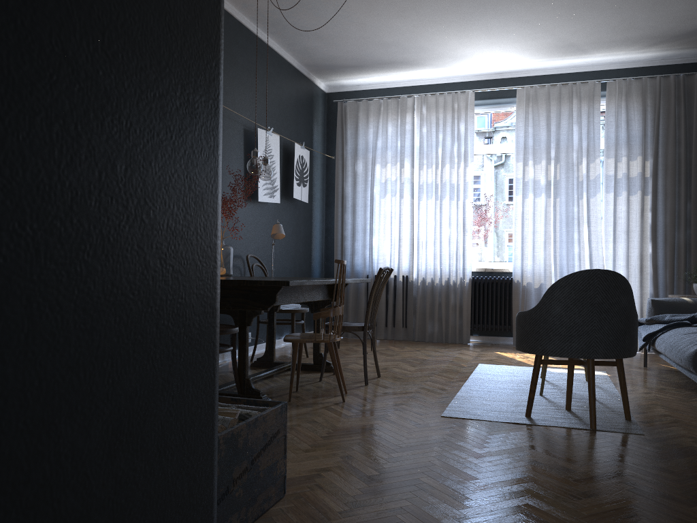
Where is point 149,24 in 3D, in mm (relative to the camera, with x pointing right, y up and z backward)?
(-402, 497, -1219)

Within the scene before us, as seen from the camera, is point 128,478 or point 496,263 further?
point 496,263

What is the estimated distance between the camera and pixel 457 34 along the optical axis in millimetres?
5617

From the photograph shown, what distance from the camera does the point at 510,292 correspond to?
666cm

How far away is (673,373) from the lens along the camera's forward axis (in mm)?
4834

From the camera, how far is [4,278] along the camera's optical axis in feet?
2.96

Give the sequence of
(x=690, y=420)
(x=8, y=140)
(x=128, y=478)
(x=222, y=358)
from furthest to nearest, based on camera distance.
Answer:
1. (x=222, y=358)
2. (x=690, y=420)
3. (x=128, y=478)
4. (x=8, y=140)

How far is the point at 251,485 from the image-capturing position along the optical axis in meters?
1.84

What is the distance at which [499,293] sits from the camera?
6.55 m

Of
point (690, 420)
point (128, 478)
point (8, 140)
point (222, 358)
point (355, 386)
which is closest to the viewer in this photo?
point (8, 140)

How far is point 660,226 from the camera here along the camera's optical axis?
6.03 m

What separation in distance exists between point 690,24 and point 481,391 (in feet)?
12.8

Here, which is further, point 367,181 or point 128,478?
point 367,181

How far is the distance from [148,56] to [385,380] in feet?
11.2

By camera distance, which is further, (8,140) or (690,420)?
(690,420)

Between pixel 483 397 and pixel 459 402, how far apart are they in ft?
0.81

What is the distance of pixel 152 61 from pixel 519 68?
602cm

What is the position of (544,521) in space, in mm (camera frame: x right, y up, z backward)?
(620, -789, -1906)

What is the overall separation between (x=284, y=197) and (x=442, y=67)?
223 cm

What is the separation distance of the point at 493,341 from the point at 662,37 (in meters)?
3.41

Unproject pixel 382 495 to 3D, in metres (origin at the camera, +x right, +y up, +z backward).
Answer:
(0.12, -0.78, -2.11)

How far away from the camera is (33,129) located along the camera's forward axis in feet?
3.11

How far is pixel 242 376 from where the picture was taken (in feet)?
11.6
